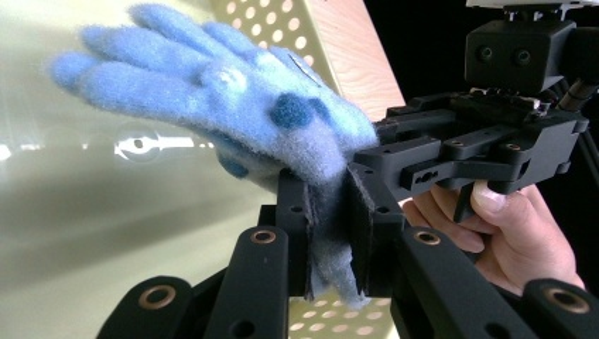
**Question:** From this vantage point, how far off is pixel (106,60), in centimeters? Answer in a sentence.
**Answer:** That's 8.6 cm.

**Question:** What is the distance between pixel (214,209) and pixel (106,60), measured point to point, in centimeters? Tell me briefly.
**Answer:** Just about 12.9 cm.

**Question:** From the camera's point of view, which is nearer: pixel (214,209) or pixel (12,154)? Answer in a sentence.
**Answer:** Pixel (12,154) is closer to the camera.

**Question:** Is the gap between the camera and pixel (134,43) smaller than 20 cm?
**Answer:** Yes.

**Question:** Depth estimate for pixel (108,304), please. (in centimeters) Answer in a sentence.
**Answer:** The depth is 14.2 cm.

